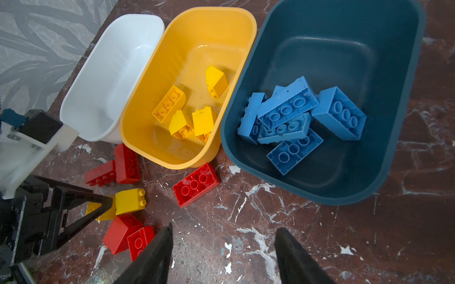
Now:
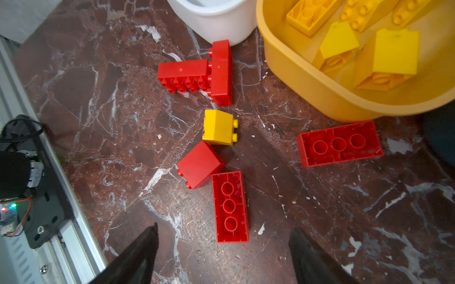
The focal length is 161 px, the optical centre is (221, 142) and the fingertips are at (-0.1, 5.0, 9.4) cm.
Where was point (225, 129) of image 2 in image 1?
[132, 201]
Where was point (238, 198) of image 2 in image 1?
[145, 247]
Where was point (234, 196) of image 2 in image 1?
[143, 247]
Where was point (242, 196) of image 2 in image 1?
[146, 244]
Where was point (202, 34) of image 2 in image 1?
[112, 142]
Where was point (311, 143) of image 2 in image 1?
[180, 190]
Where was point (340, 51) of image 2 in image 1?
[178, 128]
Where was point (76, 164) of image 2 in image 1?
[43, 269]
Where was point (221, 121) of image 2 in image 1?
[126, 196]
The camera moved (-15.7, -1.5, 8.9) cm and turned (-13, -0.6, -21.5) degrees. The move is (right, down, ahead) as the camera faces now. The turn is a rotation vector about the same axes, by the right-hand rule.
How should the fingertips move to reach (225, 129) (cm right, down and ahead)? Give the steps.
Match in image 1: (132, 201)
Lens distortion: small
With the camera's turn undone = (132, 201) rotated by (13, 0.6, 21.5) degrees = (129, 128)
Parallax in x = 129 - 225 = -96 px
Pixels from centre = 129 - 221 = -92 px
Depth = (focal length * move right - pixels from centre * move ahead) / parallax = (161 * (-15.7) - (-92) * 8.9) / (-96) = (-2527.7 - (-818.8)) / (-96) = -1708.9 / (-96) = 17.8 cm
Right of the camera = (x - centre x) * depth / focal length = (225 - 221) * 17.8 / 161 = 0.4 cm
Down from the camera = (y - centre y) * depth / focal length = (129 - 142) * 17.8 / 161 = -1.4 cm
Offset = (right, down, depth) - fingertips = (0.4, -1.4, 17.8) - (-0.1, 5.0, 9.4) = (0.5, -6.4, 8.4) cm
Would the fingertips close on that exact spot? no
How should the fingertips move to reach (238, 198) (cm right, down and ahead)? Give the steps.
Match in image 1: (145, 247)
Lens distortion: small
With the camera's turn undone = (145, 247) rotated by (13, 0.6, 21.5) degrees = (130, 171)
Parallax in x = 130 - 238 = -108 px
Pixels from centre = 130 - 221 = -91 px
Depth = (focal length * move right - pixels from centre * move ahead) / parallax = (161 * (-15.7) - (-91) * 8.9) / (-108) = (-2527.7 - (-809.9)) / (-108) = -1717.8 / (-108) = 15.9 cm
Right of the camera ≈ 1.7 cm
Down from the camera ≈ 5.2 cm
Offset = (right, down, depth) - fingertips = (1.7, 5.2, 15.9) - (-0.1, 5.0, 9.4) = (1.8, 0.2, 6.5) cm
Would the fingertips close on that exact spot? no
